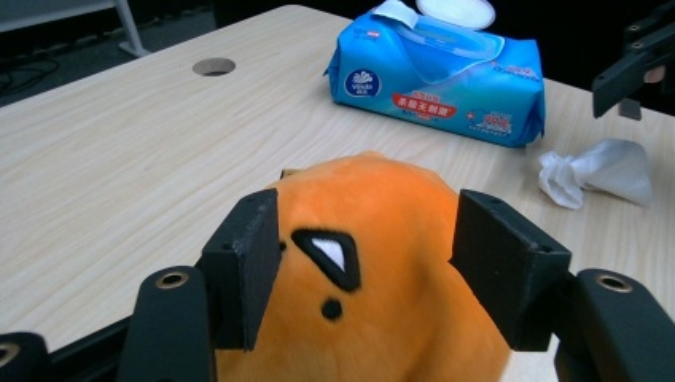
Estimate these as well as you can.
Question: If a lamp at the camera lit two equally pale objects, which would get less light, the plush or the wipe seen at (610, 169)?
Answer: The wipe.

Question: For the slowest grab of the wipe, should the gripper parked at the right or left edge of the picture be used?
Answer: Left.

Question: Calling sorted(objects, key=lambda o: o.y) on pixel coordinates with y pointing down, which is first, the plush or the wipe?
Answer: The wipe.

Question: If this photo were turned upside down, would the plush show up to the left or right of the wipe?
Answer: Right.

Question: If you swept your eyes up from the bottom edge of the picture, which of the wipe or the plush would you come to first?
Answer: The plush.

